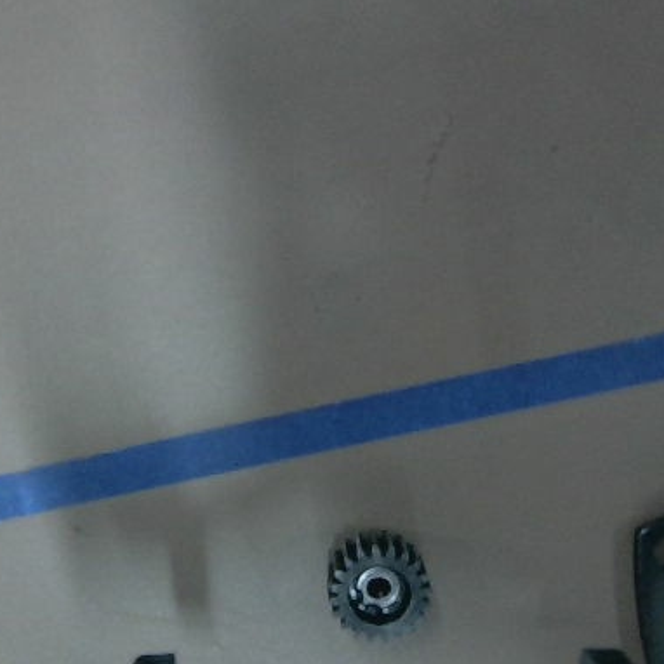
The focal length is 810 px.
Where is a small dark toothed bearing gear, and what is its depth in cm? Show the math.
Pixel: (379, 588)
Endpoints: (379, 531), (379, 637)
Span in the image = 637 - 531 = 106 px
Physical span ≈ 2.3 cm
Depth = focal length · physical span / span in the image = 810 · 2.3 / 106 = 17.6 cm
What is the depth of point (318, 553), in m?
0.178
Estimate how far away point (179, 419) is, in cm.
17.2
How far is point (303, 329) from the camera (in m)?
0.169
